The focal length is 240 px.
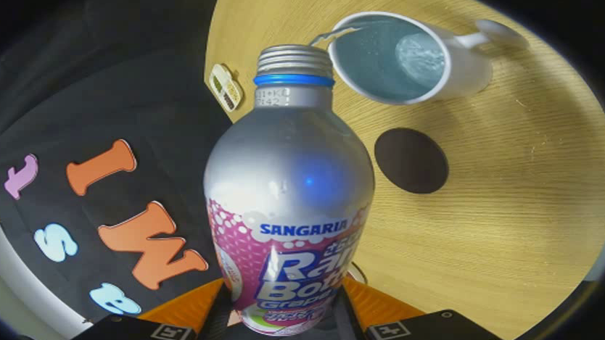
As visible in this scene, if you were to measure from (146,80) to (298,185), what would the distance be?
0.876 meters

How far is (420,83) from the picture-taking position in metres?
0.188

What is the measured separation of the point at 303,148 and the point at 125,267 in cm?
70.3

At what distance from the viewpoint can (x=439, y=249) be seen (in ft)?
0.832

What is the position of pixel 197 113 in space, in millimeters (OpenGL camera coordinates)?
(-323, 241, -644)

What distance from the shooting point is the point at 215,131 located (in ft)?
2.150

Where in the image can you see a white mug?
(409, 58)

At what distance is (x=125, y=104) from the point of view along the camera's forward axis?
54.3cm

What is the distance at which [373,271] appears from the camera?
43.3 centimetres

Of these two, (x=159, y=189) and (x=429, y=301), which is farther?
(x=159, y=189)

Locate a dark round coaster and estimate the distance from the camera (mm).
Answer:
(410,160), 255 mm

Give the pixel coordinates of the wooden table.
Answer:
(514, 217)

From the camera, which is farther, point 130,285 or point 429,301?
point 130,285

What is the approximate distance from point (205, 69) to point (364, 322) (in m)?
0.928

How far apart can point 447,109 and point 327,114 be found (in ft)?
0.583

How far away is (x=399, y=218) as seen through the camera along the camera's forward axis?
307 millimetres

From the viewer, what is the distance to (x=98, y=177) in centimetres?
45.8

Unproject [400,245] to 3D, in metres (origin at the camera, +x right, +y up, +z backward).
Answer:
(0.162, -0.153, -0.325)

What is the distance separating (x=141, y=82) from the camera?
1.906 ft

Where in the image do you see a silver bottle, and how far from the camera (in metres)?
(288, 196), 0.062 metres

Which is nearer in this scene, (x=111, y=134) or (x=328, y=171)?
(x=328, y=171)
